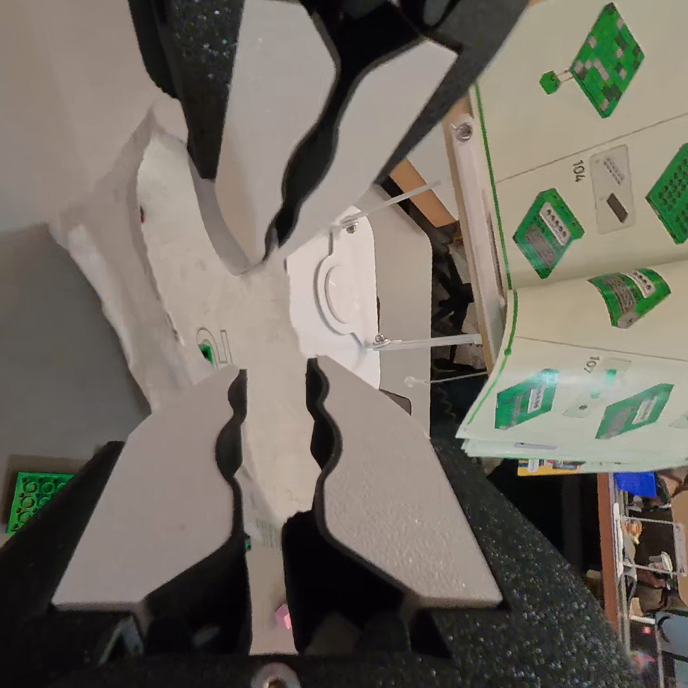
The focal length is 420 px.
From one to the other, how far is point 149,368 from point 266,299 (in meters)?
0.093

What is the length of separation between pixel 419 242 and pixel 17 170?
0.549 meters

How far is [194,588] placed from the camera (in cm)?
6.0

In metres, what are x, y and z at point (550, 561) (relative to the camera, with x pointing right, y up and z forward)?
(0.033, -0.036, 0.070)

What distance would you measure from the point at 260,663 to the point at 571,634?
0.044 metres

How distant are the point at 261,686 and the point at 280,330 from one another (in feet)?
0.584

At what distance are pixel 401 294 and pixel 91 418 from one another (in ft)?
1.521

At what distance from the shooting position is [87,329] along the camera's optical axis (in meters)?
0.244

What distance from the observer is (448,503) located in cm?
7.9

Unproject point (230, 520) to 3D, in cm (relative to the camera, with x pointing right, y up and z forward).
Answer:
(-2.0, -3.2, 7.0)

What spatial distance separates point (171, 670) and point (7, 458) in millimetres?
220

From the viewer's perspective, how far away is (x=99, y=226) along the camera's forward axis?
213mm

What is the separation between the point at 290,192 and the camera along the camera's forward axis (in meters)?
0.143

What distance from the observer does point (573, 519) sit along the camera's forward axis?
4.848 ft

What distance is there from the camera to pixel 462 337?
1.465 ft

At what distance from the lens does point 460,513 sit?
0.254ft

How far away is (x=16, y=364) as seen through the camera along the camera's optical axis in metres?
0.208

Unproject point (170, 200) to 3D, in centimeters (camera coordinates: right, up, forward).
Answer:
(-7.2, 5.7, 17.2)
